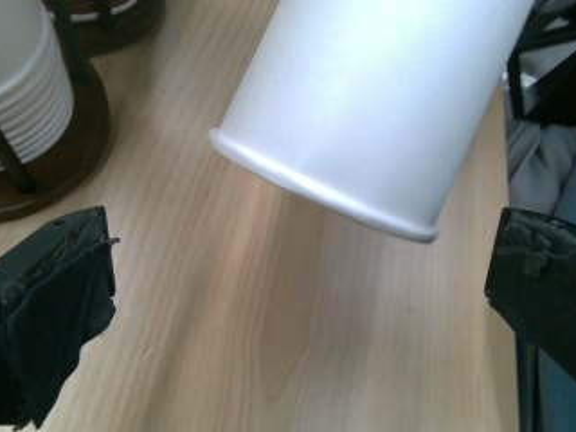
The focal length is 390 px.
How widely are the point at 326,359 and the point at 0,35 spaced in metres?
0.182

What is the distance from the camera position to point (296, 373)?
17.9cm

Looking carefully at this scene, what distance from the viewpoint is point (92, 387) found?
0.502 feet

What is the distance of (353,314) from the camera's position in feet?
0.650

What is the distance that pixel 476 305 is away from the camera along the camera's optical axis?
0.723 ft

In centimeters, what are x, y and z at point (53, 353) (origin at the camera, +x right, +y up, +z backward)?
(-4.2, -2.5, -6.6)

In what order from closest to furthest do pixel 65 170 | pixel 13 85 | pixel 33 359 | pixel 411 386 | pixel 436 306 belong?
pixel 33 359 < pixel 13 85 < pixel 65 170 < pixel 411 386 < pixel 436 306

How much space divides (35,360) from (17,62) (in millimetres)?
118

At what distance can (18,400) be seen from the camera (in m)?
0.058

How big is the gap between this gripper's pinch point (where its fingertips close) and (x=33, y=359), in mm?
70

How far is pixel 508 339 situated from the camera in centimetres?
21.8

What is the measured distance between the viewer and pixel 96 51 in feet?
0.681

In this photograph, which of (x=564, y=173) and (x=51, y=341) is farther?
(x=564, y=173)

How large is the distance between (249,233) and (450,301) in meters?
0.115

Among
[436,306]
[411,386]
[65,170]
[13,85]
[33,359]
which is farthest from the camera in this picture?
[436,306]

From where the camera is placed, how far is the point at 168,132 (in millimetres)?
207

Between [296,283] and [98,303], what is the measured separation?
0.126 meters

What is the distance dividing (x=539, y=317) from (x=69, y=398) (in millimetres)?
162

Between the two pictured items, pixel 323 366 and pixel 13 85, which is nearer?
pixel 13 85

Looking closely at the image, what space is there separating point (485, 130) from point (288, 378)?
21.2cm

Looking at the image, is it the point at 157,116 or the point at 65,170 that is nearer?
the point at 65,170

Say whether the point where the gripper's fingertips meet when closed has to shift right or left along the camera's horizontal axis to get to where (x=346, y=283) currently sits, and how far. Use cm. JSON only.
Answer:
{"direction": "right", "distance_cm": 2.8}

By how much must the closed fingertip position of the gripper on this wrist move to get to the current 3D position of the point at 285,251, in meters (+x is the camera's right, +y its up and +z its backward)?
(-0.003, -0.016, -0.088)

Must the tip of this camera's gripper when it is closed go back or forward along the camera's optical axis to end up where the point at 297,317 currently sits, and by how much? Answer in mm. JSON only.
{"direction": "forward", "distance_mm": 77}

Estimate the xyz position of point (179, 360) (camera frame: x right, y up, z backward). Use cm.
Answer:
(-4.7, -6.3, -16.6)

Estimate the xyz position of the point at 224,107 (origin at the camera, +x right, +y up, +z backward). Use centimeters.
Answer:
(-3.7, 6.3, -22.3)

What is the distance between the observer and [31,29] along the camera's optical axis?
0.440 ft
